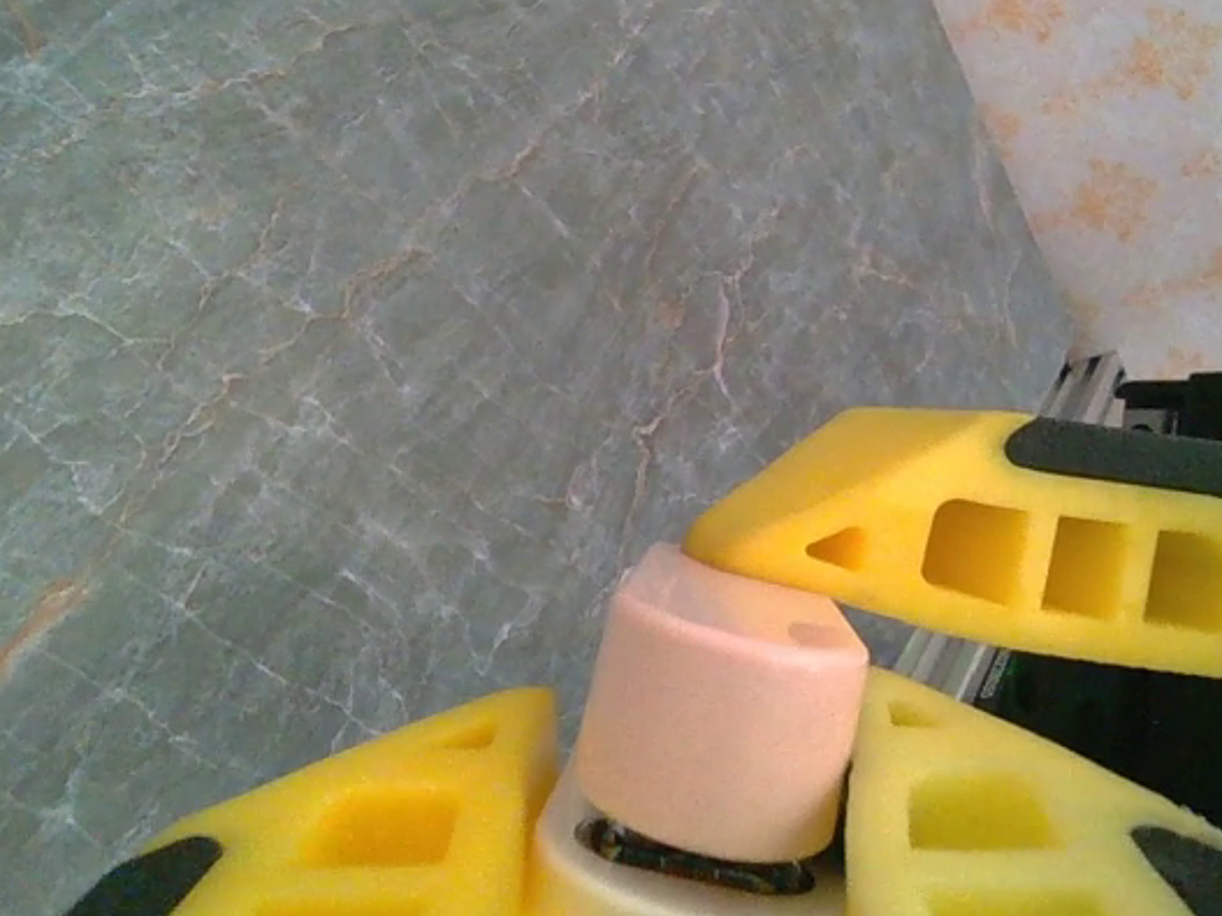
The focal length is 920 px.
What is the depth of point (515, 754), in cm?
7.4
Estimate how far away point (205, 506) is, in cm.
19.1
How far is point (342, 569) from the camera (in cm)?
20.9
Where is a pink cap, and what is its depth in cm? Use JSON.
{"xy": [729, 678], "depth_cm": 7.0}
